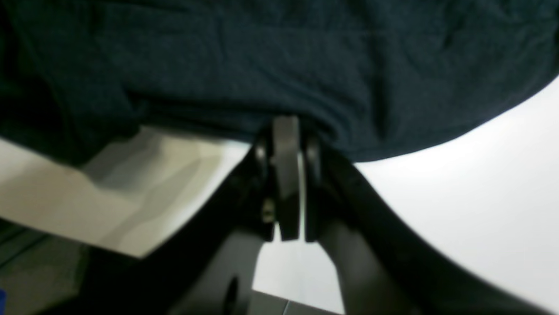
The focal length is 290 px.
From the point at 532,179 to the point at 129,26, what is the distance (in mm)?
255

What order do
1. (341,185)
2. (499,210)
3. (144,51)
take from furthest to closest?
(499,210), (144,51), (341,185)

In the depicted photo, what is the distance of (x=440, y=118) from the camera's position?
0.163m

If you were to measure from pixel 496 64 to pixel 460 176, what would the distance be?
71 millimetres

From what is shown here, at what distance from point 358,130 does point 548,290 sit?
0.647ft

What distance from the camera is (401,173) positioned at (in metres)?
0.166

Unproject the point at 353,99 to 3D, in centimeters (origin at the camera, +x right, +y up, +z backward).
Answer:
(4.1, 3.2, -15.7)

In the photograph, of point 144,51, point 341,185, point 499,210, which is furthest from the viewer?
point 499,210

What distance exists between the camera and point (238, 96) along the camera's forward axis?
14.4cm

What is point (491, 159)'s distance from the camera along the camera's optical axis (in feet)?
0.576

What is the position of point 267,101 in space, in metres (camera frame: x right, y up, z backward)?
(-0.006, 0.028, -0.147)

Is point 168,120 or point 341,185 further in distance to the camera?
point 168,120

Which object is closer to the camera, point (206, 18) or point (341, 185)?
point (341, 185)

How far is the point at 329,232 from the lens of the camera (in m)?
0.087

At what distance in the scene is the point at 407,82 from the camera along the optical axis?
15.9cm

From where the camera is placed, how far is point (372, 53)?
157 millimetres

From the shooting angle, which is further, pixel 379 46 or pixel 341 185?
pixel 379 46

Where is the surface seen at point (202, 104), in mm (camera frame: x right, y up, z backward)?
(-37, 25, -143)

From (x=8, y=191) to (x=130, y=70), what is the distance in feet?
0.260

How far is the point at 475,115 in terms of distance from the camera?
0.167m

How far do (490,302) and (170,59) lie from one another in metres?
0.144

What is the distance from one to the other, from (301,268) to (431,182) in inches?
3.67

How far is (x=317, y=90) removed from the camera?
0.155m
